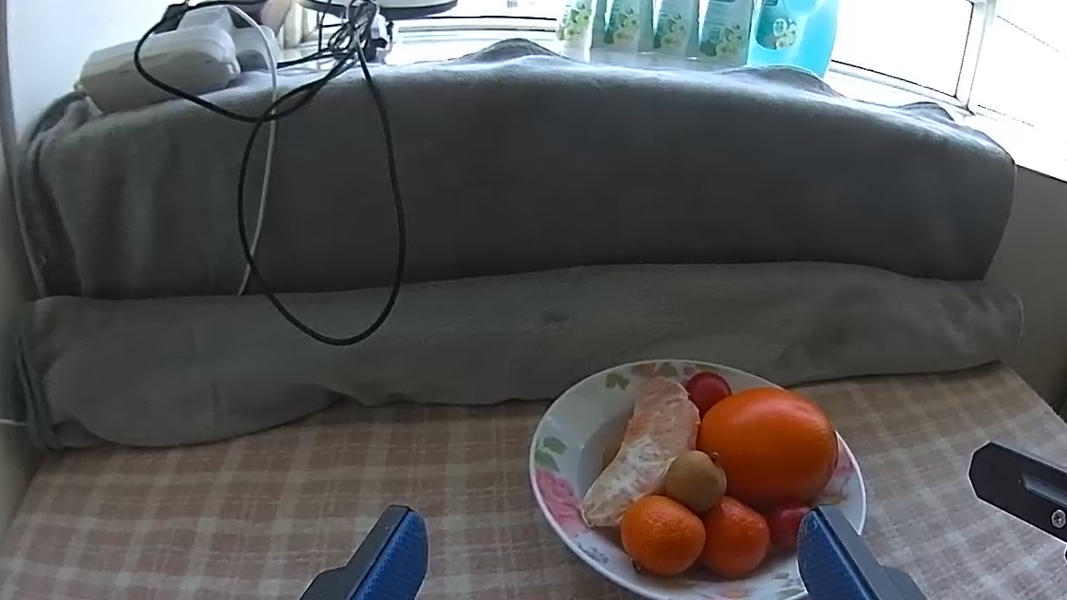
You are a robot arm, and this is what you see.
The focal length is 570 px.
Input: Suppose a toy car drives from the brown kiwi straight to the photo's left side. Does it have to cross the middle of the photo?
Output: Yes
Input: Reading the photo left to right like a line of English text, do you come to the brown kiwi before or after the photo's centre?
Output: After
